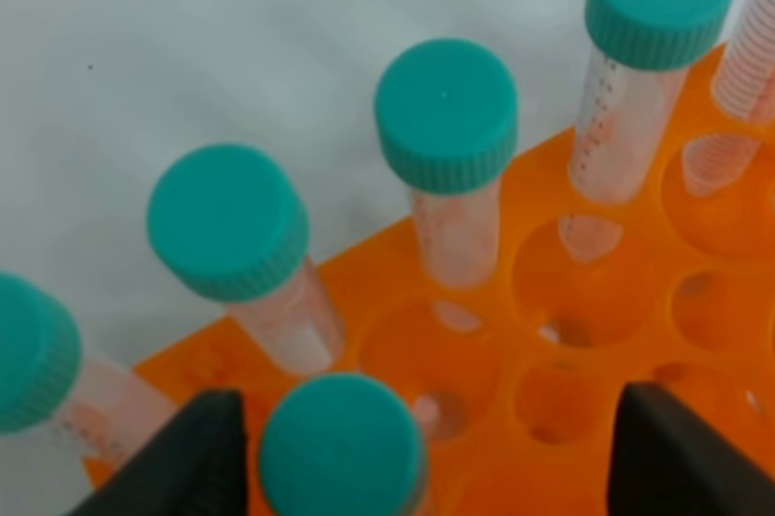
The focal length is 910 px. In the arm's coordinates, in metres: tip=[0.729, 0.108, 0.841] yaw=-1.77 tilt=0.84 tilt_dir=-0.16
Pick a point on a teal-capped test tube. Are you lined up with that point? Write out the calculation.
Teal-capped test tube: at (338, 456)
Spot straight below the gripper: (432, 450)
Offset right in the picture ≈ -0.010 m
Offset up in the picture ≈ -0.004 m
Picture right, in the arm's axes = (cos(yaw), sin(yaw)) = (cos(-1.77), sin(-1.77)) = (-0.198, -0.980)
Picture up, in the arm's axes = (-sin(yaw), cos(yaw)) = (0.980, -0.198)
Move = offset right * picture right + offset up * picture up = -0.010 * (-0.198, -0.980) + (-0.004) * (0.980, -0.198) = (-0.002, 0.011) m
Goal = tip + move = (0.729, 0.108) + (-0.002, 0.011) = (0.727, 0.119) m
Length of the move = sqrt((-0.002)^2 + 0.011^2) = 0.011 m
Lined up (within 0.02 m)? 0.011 < 0.02, so yes
